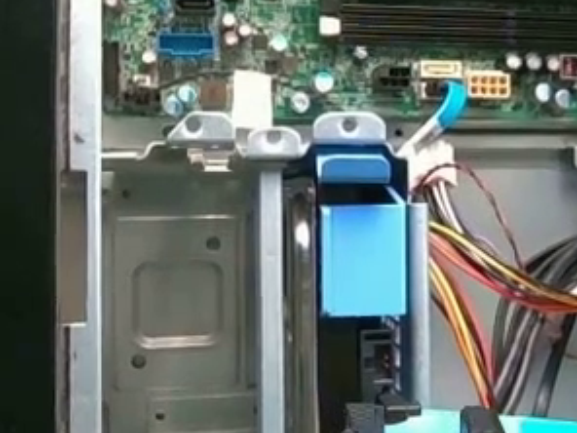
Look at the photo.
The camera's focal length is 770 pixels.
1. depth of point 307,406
The camera sees point 307,406 at a depth of 19 centimeters.
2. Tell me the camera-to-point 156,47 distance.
The distance between the lens and point 156,47 is 31 centimeters.
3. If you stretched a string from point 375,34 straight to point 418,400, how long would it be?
From point 375,34 to point 418,400 it is 17 centimeters.
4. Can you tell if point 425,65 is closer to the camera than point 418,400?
Nope.
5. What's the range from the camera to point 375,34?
The range from the camera to point 375,34 is 32 centimeters.
